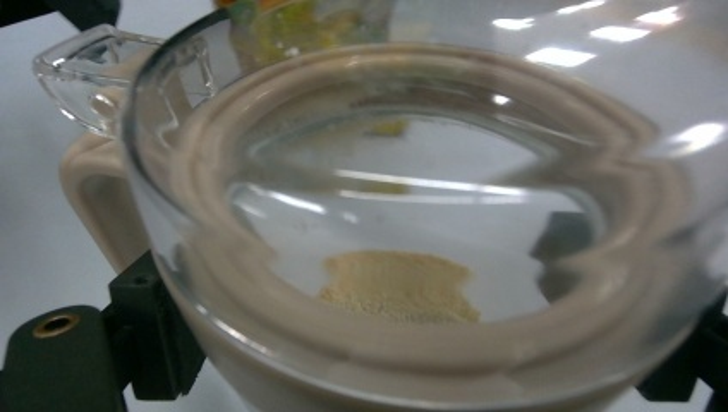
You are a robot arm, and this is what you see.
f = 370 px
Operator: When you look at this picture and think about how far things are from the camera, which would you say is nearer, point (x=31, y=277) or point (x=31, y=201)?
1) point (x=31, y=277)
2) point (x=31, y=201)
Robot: 1) point (x=31, y=277)
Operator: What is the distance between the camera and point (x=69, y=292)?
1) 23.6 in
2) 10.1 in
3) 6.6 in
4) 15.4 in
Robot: 3) 6.6 in
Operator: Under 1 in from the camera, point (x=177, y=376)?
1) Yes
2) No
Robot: 2) No
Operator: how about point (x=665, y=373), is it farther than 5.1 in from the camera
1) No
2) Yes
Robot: 1) No
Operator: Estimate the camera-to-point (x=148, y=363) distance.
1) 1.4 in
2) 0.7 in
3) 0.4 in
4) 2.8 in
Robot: 4) 2.8 in
